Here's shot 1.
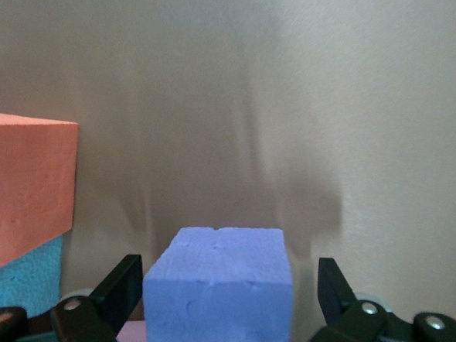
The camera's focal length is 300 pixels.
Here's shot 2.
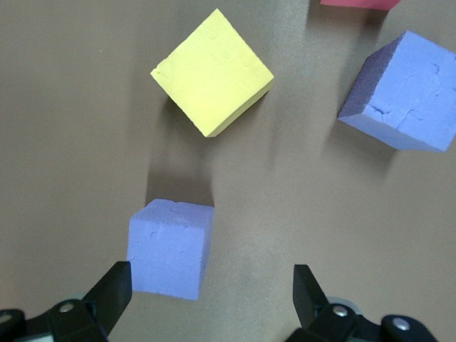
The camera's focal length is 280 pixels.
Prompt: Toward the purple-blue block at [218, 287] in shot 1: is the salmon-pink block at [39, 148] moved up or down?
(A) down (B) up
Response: (A)

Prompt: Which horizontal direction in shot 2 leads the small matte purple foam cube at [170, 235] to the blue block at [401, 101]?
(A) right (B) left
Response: (A)

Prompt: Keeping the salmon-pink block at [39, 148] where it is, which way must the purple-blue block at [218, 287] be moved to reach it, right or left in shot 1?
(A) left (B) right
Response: (A)

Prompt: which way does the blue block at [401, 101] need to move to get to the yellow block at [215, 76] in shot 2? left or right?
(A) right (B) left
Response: (B)

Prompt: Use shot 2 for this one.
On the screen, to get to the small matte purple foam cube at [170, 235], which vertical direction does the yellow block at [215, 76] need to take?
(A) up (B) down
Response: (B)

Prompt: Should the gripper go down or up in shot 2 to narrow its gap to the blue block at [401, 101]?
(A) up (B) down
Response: (A)

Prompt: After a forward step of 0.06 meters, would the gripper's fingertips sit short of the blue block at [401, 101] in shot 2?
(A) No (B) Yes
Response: (A)

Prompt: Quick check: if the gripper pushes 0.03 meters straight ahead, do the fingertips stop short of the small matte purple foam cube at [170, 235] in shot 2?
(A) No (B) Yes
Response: (B)

